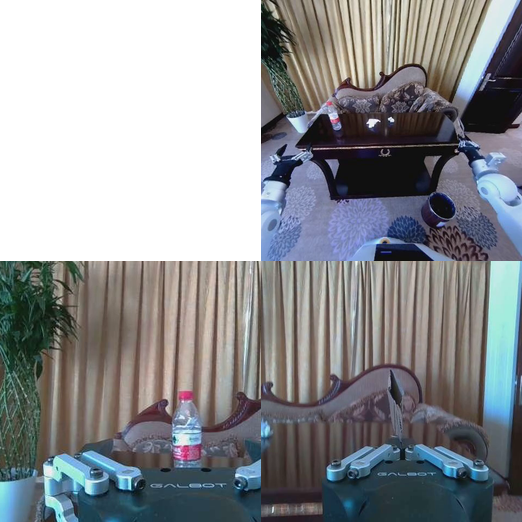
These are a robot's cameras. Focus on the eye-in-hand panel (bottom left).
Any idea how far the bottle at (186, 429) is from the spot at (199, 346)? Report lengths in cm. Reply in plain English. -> A straight line from the bottle at (186, 429) to the spot at (199, 346) would be 204.8cm long.
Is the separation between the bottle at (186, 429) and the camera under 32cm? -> No.
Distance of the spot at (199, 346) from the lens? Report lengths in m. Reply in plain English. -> The z-distance from the camera to the spot at (199, 346) is 2.506m.
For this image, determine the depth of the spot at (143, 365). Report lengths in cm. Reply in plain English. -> Seen from the camera, the spot at (143, 365) lies at a depth of 260.3cm.
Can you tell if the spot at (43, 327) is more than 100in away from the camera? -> No.
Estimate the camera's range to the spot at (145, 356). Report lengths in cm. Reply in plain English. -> The spot at (145, 356) is at a depth of 259.3cm.
